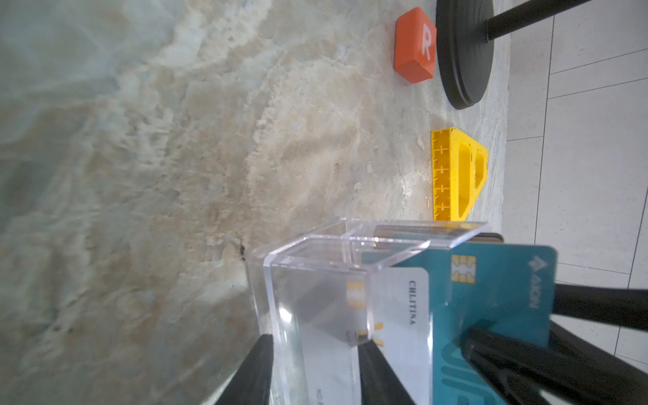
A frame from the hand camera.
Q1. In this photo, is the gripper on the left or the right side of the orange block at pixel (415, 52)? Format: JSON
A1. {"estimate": "left"}

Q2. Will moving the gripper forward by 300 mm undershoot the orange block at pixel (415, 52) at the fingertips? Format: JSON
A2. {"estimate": false}

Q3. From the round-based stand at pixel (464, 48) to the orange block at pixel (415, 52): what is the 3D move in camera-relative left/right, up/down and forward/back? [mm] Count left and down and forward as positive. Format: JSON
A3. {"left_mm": 80, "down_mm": 48, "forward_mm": -65}

